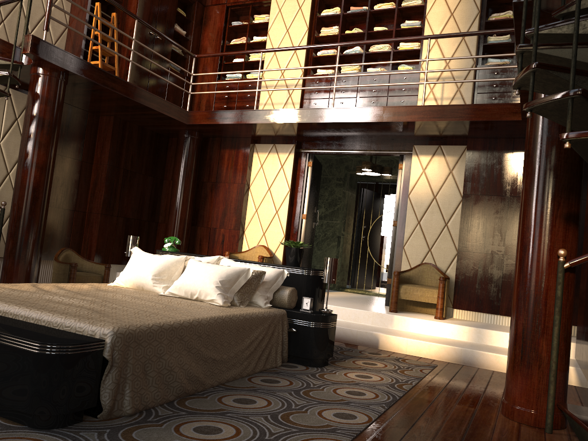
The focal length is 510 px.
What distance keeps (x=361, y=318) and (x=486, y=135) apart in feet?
7.53

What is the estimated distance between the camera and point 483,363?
4154mm

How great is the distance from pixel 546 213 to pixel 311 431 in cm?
169

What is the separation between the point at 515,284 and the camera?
2.86m

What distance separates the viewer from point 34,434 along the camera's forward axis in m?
1.83

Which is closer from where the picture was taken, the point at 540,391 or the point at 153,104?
the point at 540,391

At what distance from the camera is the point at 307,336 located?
3.47m

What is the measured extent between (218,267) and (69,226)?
3.51 meters

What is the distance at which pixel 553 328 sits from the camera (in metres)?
2.62

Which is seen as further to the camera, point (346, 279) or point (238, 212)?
point (346, 279)

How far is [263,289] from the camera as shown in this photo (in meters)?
3.54

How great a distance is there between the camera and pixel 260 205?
6585 millimetres

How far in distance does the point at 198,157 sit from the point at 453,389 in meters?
4.54

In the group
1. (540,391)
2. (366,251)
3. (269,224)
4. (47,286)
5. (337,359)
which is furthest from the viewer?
(366,251)

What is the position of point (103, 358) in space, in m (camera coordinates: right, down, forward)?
(-0.78, 0.56, 2.08)

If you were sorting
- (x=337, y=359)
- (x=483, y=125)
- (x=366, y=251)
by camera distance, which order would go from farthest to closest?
1. (x=366, y=251)
2. (x=483, y=125)
3. (x=337, y=359)

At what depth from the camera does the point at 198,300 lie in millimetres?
3304

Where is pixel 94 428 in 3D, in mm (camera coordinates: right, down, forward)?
(-767, 798, 1959)

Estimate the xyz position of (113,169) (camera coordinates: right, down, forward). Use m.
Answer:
(-2.24, -0.63, 6.32)

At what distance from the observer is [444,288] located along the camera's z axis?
503cm

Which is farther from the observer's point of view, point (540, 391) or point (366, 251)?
point (366, 251)

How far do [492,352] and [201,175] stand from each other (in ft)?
14.2

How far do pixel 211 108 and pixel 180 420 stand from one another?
5587 mm
